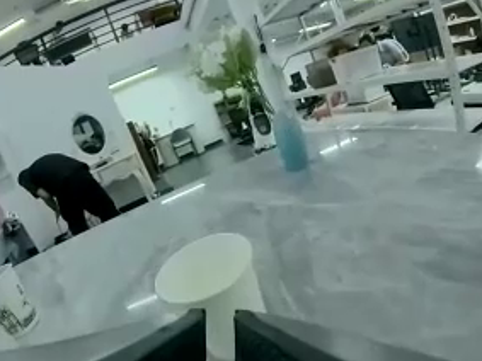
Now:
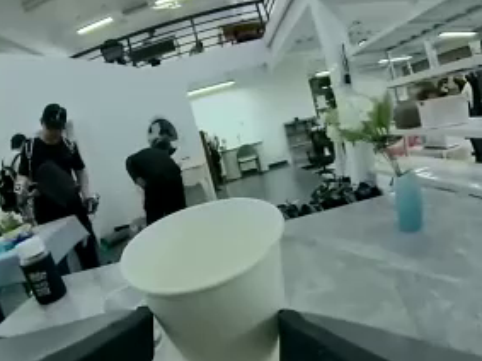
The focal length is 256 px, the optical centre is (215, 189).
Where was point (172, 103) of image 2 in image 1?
[94, 97]
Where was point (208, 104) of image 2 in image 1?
[133, 94]
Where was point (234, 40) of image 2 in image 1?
[152, 24]
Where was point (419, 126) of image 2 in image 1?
[335, 83]
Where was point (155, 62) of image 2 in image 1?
[71, 59]
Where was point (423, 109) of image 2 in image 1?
[335, 66]
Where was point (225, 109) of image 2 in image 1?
[153, 97]
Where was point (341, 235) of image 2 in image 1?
[229, 187]
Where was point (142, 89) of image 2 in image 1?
[61, 88]
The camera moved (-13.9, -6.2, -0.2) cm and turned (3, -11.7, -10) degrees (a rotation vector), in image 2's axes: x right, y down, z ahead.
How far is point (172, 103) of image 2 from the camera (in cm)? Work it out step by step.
Same point in image 1: (94, 97)
Lens distortion: too large to triangulate
Depth by eye: about 361.3 cm
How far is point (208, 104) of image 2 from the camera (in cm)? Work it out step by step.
Same point in image 1: (133, 94)
Lens distortion: too large to triangulate
Depth by eye: about 559.0 cm
